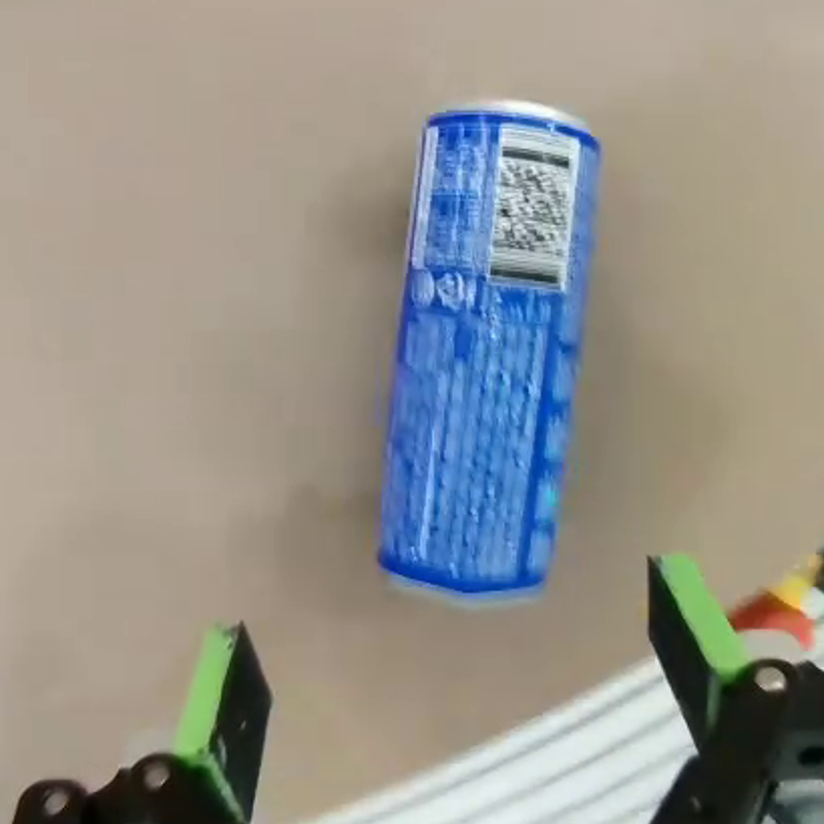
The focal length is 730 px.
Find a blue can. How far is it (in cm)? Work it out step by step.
Position in the image: (489, 352)
Opposite edges: (459, 595), (516, 104)
Size in the image = sqrt((516 - 459)**2 + (595 - 104)**2) = 494 px
True size ~ 13.1 cm
Distance from the camera = focal length * true size / size in the image = 730 * 13.1 / 494 = 19.4 cm
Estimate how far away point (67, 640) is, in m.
0.234
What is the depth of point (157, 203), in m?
0.221
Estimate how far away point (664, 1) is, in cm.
22.7
